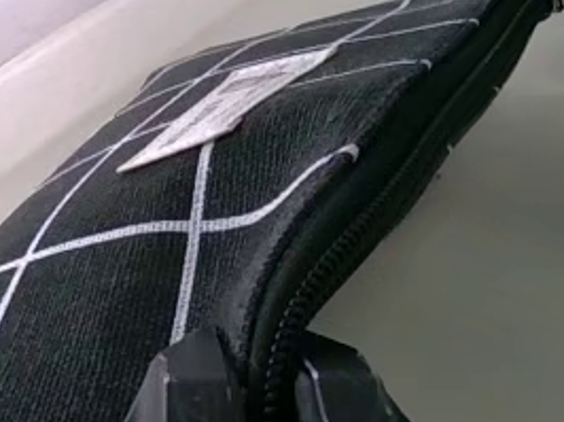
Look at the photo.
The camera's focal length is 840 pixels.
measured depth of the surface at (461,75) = 0.153 m
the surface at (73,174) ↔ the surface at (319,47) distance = 0.059 m
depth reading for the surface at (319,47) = 0.187 m
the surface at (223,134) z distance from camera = 0.149 m
